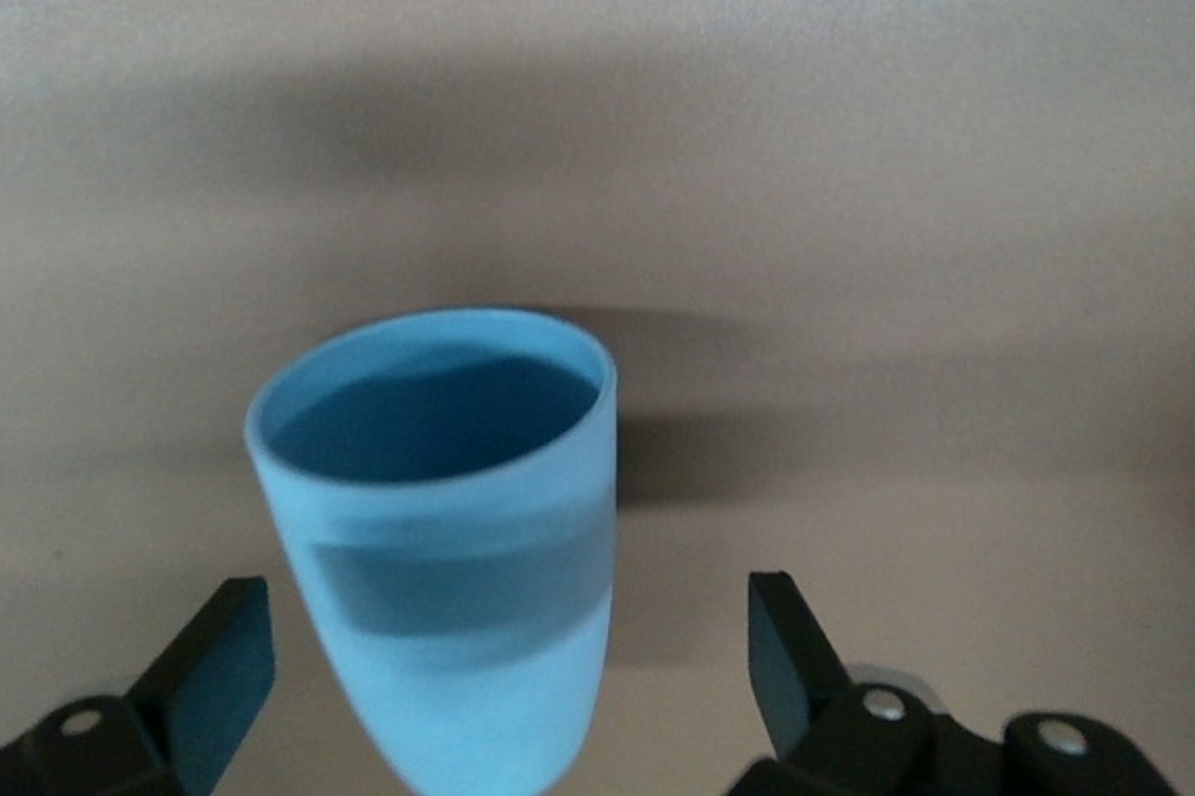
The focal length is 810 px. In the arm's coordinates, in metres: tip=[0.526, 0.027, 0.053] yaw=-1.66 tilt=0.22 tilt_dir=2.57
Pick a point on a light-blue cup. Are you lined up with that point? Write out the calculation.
Light-blue cup: pixel (437, 449)
Where the gripper would land: (511, 591)
Gap right in the image ≈ -0.028 m
Gap up in the image ≈ 0.005 m
Image right, in the arm's axes = (cos(yaw), sin(yaw)) = (cos(-1.66), sin(-1.66)) = (-0.089, -0.996)
Image up, in the arm's axes = (-sin(yaw), cos(yaw)) = (0.996, -0.089)
Move = gap right × image right + gap up × image up = -0.028 × (-0.089, -0.996) + 0.005 × (0.996, -0.089) = (0.007, 0.027) m
New position = tip + move = (0.526, 0.027) + (0.007, 0.027) = (0.533, 0.054) m
Distance to move = √(0.007² + 0.027²) = 0.028 m
Lined up (within 0.02 m)? 0.028 ≥ 0.02, so no
